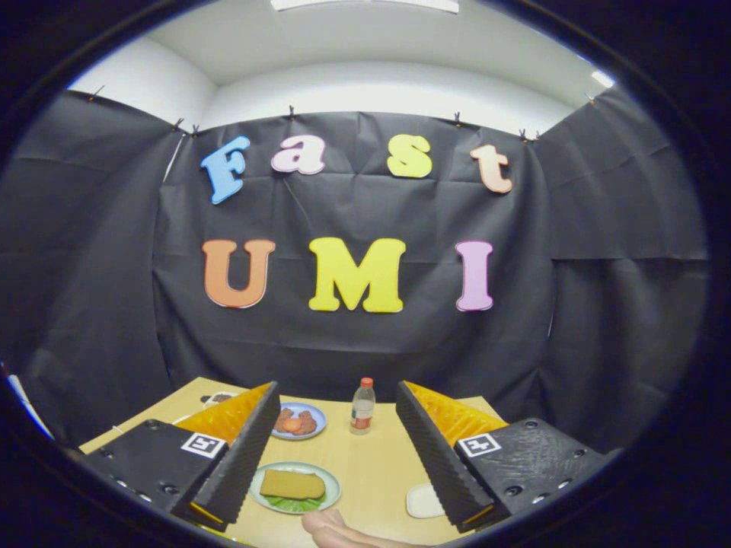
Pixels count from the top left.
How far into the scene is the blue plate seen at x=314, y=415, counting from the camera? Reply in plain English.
The distance between the lens and the blue plate seen at x=314, y=415 is 64.9 centimetres.
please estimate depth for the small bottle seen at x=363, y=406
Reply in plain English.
The range from the camera to the small bottle seen at x=363, y=406 is 56.4 centimetres.
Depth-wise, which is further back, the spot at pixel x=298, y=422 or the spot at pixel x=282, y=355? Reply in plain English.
Measured from the camera, the farther of the spot at pixel x=298, y=422 and the spot at pixel x=282, y=355 is the spot at pixel x=282, y=355.
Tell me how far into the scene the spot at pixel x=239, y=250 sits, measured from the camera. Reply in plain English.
From the viewpoint of this photo, the spot at pixel x=239, y=250 is 90.0 centimetres away.
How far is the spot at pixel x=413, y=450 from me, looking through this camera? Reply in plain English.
In this image, the depth of the spot at pixel x=413, y=450 is roughly 49.6 centimetres.
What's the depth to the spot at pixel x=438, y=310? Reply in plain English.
Relative to the camera, the spot at pixel x=438, y=310 sits at a depth of 91.5 centimetres.
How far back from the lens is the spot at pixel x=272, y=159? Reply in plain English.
From where the picture was taken, the spot at pixel x=272, y=159 is about 89.6 centimetres away.
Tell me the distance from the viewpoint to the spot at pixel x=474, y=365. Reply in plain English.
From the viewpoint of this photo, the spot at pixel x=474, y=365 is 92.6 centimetres away.
